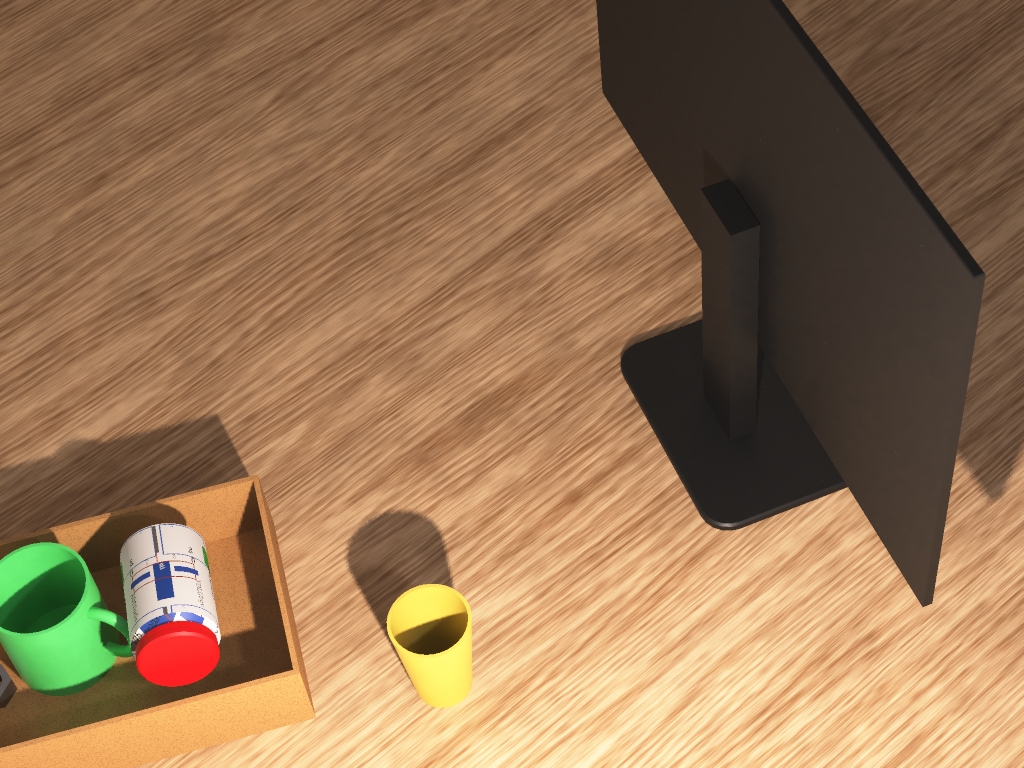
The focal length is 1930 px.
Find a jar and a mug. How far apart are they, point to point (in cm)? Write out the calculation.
Jar: pixel (170, 604), depth ≈ 152.1 cm
Mug: pixel (44, 602), depth ≈ 164.7 cm
Offset across the image ≈ 13.0 cm
Depth offset = 164.7 - 152.1 = 12.6 cm
Total distance = sqrt(offset across the image^2 + depth offset^2) = sqrt(13.0^2 + 12.6^2) = 18.1 cm
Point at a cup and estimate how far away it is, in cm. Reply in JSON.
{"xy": [430, 632], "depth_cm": 157.4}
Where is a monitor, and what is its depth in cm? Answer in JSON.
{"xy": [793, 280], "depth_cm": 146.7}
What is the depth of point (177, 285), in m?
1.884
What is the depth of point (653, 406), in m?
1.732
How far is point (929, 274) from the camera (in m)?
1.209
